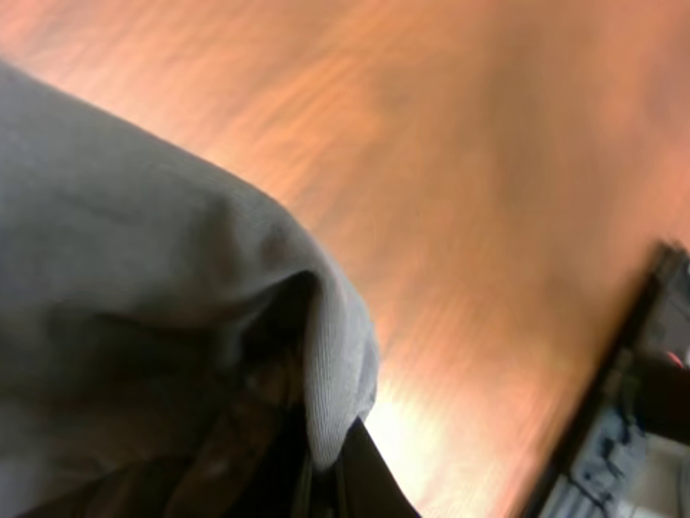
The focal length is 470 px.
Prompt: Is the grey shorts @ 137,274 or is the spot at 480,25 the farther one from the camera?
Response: spot at 480,25

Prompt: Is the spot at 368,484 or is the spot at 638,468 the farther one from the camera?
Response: spot at 638,468

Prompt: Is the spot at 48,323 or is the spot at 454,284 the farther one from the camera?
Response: spot at 454,284

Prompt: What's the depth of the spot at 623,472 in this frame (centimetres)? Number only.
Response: 40.2

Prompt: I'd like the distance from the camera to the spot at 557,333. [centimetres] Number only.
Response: 40.4

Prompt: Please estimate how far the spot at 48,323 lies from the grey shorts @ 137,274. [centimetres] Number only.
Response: 5.3

